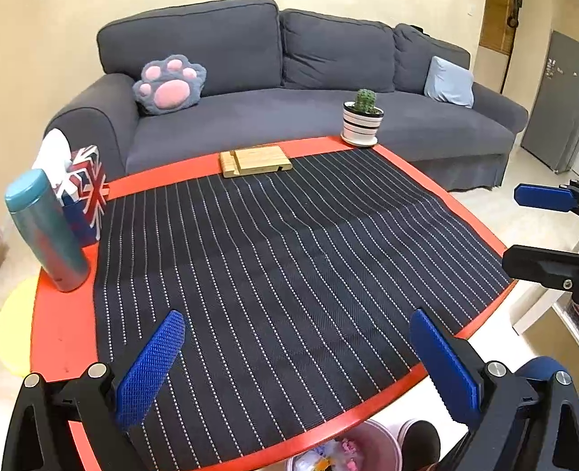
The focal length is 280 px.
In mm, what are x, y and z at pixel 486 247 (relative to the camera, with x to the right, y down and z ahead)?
(332, 20, 378)

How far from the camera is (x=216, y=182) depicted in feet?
1.535

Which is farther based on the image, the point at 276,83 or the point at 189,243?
the point at 276,83

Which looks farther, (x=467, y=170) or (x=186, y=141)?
(x=467, y=170)

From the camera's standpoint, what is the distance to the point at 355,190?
471mm

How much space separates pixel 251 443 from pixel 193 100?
1042 millimetres

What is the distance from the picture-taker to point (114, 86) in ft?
2.184

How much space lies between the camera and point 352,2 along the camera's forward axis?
3.676ft

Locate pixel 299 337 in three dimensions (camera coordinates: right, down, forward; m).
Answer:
(0.010, 0.104, 0.268)

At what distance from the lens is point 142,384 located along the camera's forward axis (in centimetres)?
7.1

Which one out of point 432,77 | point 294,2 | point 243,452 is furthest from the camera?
point 432,77

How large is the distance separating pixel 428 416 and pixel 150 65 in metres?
1.467

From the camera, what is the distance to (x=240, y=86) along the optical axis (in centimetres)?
106.1

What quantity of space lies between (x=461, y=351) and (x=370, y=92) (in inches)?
23.35

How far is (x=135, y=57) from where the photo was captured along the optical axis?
778 mm

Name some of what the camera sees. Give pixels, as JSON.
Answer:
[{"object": "bench", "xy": [62, 325]}]

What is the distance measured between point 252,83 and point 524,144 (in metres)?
3.315

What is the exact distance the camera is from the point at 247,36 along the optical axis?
916mm
